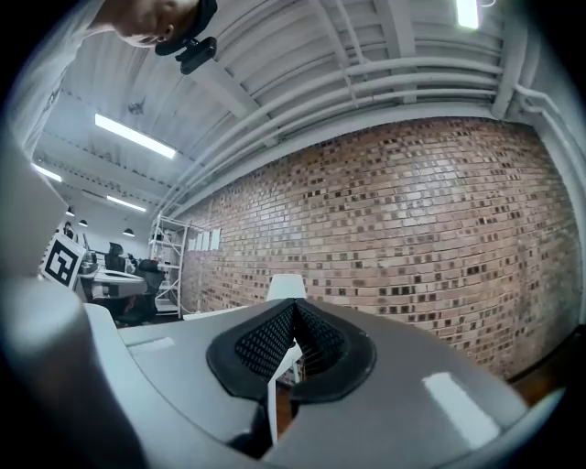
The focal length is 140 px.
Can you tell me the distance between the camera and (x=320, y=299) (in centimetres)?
92.4

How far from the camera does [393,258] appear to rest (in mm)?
762

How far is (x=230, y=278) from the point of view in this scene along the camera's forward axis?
143.8 centimetres

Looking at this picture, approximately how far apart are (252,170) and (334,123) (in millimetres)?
1167

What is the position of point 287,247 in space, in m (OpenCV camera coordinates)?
(-0.070, 0.134, 1.168)

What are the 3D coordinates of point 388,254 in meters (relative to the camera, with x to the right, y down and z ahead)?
(0.597, 0.142, 0.783)

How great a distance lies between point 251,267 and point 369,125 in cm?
181.5

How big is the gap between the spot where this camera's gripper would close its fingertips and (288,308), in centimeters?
1.1

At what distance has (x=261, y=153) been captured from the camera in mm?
1733

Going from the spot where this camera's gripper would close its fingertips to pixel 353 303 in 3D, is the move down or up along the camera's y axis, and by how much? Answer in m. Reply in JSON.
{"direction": "down", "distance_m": 0.419}

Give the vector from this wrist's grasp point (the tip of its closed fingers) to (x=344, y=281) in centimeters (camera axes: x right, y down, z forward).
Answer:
(34.2, 28.4, 77.2)

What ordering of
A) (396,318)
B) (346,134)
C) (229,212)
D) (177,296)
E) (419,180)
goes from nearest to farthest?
1. (396,318)
2. (419,180)
3. (346,134)
4. (229,212)
5. (177,296)

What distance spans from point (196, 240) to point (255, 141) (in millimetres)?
1856

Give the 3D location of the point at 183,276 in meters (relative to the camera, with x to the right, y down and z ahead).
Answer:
(-2.114, 0.836, 2.137)

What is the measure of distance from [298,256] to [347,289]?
1.445 feet

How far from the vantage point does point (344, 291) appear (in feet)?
2.828

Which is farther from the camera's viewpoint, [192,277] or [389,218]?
[192,277]

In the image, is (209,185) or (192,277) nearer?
(192,277)

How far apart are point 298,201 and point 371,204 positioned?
612 millimetres

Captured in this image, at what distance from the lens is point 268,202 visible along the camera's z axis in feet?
4.619

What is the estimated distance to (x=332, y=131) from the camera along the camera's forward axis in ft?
4.025

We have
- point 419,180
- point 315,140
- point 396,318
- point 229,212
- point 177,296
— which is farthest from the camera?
point 177,296

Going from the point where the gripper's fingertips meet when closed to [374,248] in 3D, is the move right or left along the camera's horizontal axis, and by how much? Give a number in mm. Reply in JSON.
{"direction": "right", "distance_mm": 531}

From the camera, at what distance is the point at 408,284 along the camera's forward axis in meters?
0.678

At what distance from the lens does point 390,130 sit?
93.1 centimetres

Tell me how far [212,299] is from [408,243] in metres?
2.112

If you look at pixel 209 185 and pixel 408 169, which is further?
pixel 209 185
